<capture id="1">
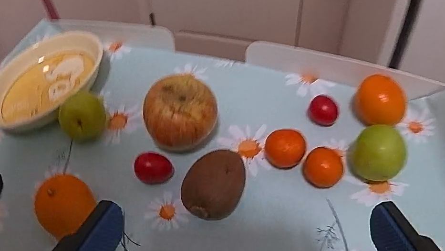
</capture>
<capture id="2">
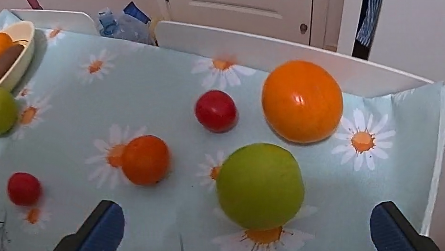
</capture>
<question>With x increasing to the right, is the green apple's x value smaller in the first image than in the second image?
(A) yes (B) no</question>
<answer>B</answer>
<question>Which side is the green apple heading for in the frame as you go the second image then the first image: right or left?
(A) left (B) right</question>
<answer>B</answer>
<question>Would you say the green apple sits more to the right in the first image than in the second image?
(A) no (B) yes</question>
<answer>B</answer>
